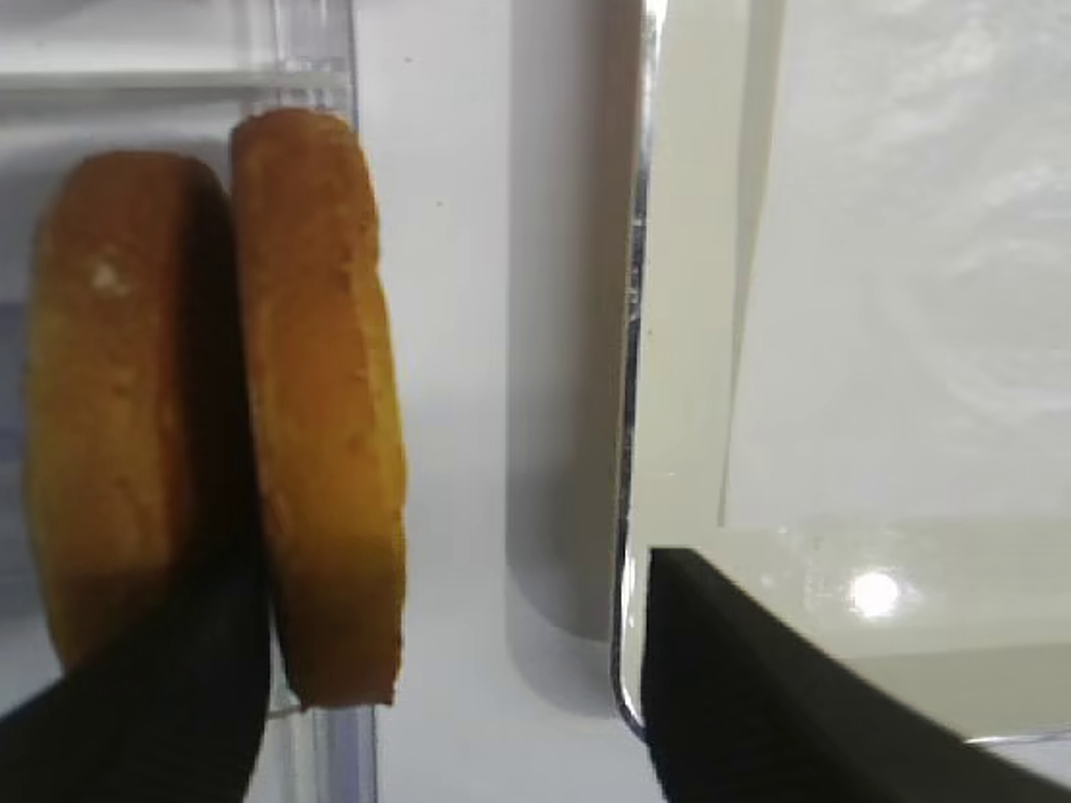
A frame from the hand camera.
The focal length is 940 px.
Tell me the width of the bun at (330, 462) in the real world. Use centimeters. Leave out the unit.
1.8
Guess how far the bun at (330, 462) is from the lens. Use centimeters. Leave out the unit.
11.6
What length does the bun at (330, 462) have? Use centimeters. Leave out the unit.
8.3
